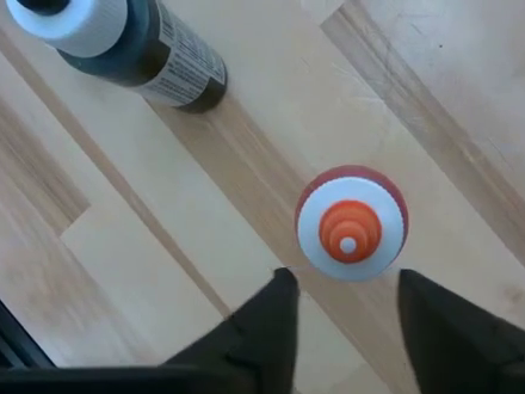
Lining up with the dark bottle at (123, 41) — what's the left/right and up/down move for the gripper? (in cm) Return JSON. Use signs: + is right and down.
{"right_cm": -6.8, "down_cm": -6.5}
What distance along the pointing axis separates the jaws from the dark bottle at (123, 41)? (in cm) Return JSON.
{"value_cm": 3.2}
